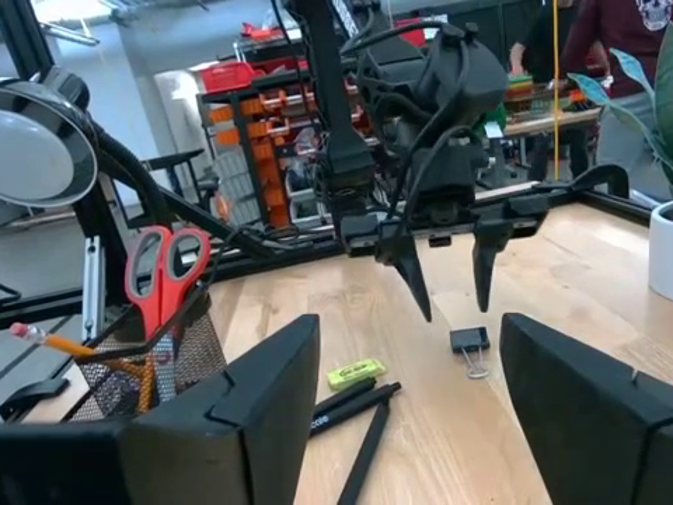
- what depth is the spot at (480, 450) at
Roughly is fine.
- 285mm.
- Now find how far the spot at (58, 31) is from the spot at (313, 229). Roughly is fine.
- 5039mm.
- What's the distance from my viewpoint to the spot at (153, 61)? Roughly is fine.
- 4618mm.
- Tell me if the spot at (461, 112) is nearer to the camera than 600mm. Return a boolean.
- True
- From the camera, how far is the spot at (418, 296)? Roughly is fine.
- 390mm.
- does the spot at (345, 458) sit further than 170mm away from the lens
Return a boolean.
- True
